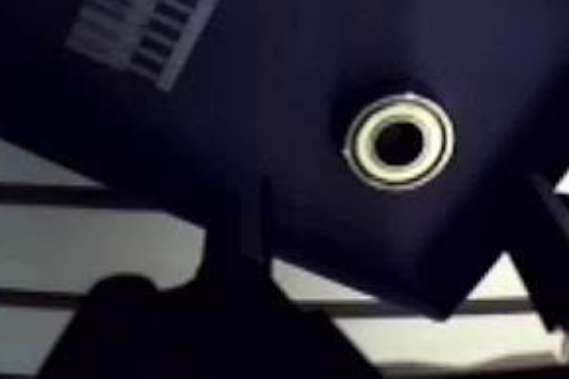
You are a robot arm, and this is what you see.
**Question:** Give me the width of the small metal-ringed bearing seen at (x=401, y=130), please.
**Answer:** 3.4 cm.

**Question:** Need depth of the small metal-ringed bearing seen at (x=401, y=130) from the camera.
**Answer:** 23.8 cm.

